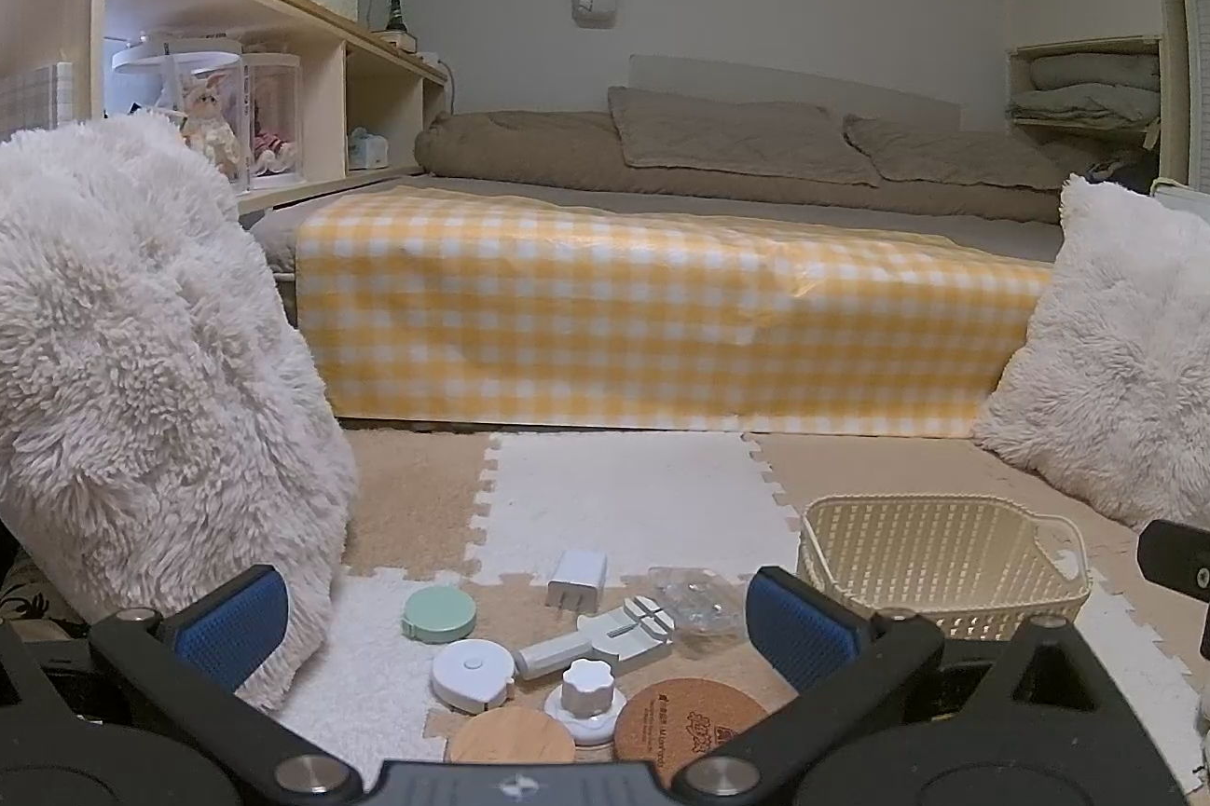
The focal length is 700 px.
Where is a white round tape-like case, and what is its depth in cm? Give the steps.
Pixel: (473, 674)
Opposite edges: (430, 671), (514, 681)
Apparent size = √((514 - 430)² + (681 - 671)²) = 85 px
Actual size ≈ 5.2 cm
Distance = focal length · actual size / apparent size = 700 · 5.2 / 85 = 42.8 cm
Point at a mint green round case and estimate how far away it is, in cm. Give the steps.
Pixel: (437, 613)
Opposite edges: (403, 612), (476, 617)
Apparent size = √((476 - 403)² + (617 - 612)²) = 73 px
Actual size ≈ 5.0 cm
Distance = focal length · actual size / apparent size = 700 · 5.0 / 73 = 47.9 cm
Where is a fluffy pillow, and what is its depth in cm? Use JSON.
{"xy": [100, 383], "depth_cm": 29.3}
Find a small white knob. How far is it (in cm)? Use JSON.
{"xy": [586, 695], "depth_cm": 36.6}
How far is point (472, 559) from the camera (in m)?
0.55
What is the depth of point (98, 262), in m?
0.30
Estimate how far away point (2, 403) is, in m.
0.25
